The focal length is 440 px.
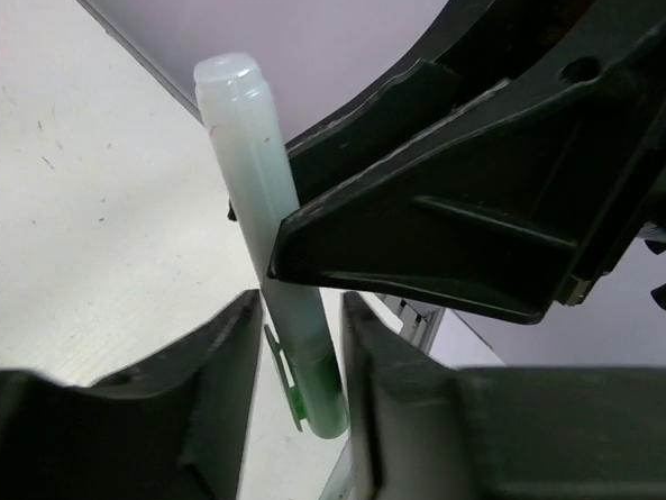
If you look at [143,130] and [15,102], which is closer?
[15,102]

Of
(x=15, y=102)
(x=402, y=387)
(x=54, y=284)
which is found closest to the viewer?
(x=402, y=387)

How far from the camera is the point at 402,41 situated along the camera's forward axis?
0.464 m

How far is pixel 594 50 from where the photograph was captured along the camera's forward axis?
99 mm

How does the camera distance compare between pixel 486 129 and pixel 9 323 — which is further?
pixel 9 323

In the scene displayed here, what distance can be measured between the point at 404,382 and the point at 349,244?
0.037m

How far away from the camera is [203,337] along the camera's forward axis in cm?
9.9

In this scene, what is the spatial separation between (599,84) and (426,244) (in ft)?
0.166

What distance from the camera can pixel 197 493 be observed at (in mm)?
80

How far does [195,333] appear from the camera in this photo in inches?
4.02

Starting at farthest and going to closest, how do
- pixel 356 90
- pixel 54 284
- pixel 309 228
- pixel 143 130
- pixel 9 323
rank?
pixel 356 90 > pixel 143 130 > pixel 54 284 > pixel 9 323 > pixel 309 228

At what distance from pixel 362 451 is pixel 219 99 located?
7.9cm

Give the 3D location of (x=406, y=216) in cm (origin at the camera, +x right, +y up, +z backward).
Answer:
(1.7, 0.8, -10.4)

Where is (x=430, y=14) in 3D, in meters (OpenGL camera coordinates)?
(0.097, 0.235, -0.441)

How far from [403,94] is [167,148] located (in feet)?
1.332

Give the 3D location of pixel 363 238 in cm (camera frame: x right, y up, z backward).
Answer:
(0.7, 0.3, -10.1)

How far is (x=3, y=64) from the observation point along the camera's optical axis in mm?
404

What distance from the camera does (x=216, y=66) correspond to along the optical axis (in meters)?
0.081

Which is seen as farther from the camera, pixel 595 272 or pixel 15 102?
pixel 15 102

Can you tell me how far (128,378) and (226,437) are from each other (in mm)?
38

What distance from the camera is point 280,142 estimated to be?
90 mm

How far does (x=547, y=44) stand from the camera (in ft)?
0.429

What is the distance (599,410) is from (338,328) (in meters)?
0.451
